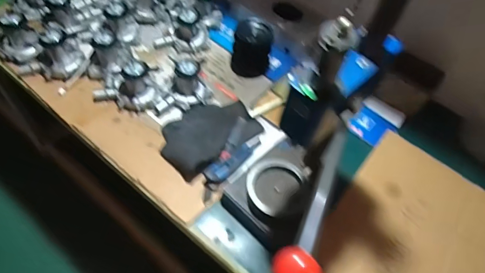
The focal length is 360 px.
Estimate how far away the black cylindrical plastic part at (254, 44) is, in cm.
97.4
